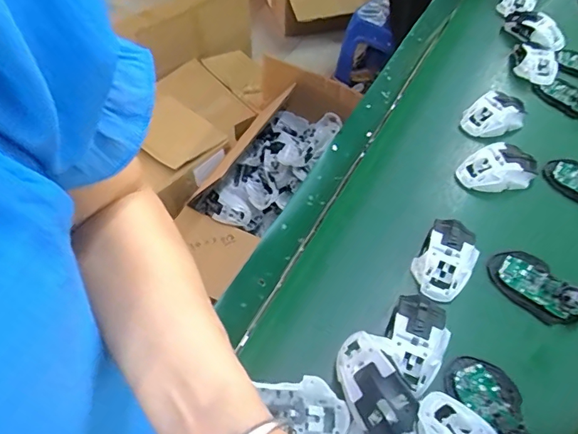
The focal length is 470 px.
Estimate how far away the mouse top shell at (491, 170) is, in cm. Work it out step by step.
Endpoints: (454, 172), (536, 162)
Physical size ≈ 11.6 cm
Size in pixels = sqrt((536 - 454)^2 + (172 - 162)^2) = 83 px
Distance from the camera = focal length * physical size / size in pixels = 470 * 11.6 / 83 = 65.7 cm
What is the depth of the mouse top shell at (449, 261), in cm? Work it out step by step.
Endpoints: (463, 224), (423, 295)
Physical size ≈ 9.9 cm
Size in pixels = sqrt((463 - 423)^2 + (295 - 224)^2) = 81 px
Distance from the camera = focal length * physical size / size in pixels = 470 * 9.9 / 81 = 57.4 cm
